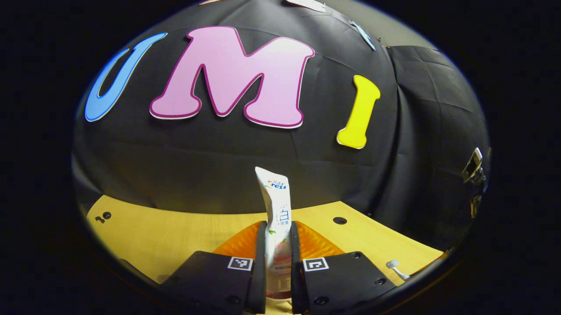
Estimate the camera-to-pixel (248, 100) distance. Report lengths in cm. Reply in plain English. I'd estimate 27.5 cm.
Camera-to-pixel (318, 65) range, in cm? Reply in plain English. That's 29.4 cm.
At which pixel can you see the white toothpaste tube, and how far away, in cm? (276, 205), 12.7 cm
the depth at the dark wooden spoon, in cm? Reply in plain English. I can't answer that: there isn't a dark wooden spoon in the photo.
